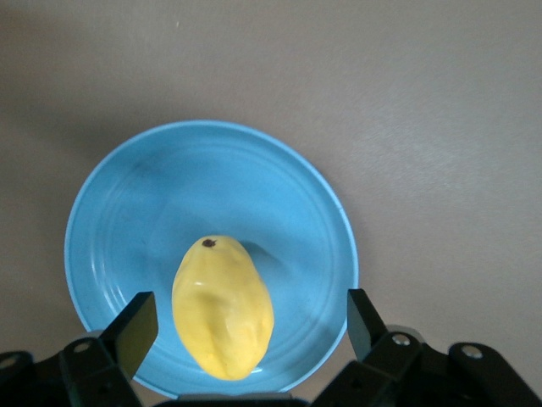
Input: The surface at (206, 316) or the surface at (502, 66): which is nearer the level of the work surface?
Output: the surface at (502, 66)
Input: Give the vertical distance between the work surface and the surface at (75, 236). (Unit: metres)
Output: 0.020 metres
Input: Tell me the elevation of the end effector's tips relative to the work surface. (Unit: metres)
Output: 0.066 metres
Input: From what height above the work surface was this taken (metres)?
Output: 0.220 metres
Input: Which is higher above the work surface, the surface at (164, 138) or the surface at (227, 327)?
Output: the surface at (227, 327)
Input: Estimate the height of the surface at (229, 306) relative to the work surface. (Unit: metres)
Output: 0.054 metres
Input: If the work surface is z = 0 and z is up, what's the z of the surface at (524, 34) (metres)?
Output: 0.000 metres
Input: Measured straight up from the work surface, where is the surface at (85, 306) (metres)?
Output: 0.018 metres
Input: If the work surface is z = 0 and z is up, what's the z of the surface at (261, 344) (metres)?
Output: 0.045 metres
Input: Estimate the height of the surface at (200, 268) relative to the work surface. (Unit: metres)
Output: 0.047 metres
